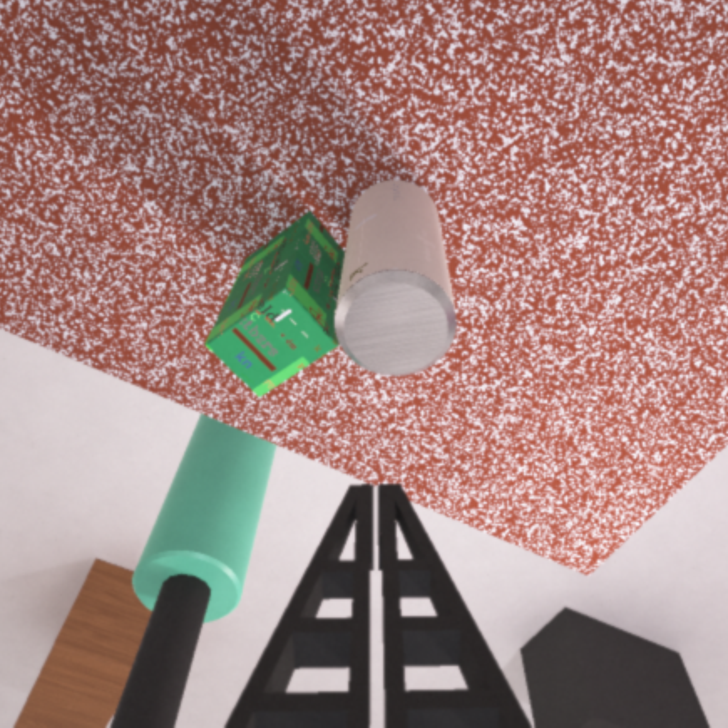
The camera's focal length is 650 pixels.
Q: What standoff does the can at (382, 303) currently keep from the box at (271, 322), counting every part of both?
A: 1.1 cm
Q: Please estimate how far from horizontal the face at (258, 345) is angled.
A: 0°
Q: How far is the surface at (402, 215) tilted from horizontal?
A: 90°
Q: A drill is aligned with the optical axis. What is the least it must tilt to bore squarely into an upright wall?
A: 57°
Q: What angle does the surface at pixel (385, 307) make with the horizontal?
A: 0°
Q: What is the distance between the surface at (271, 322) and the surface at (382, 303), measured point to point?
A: 6.5 cm
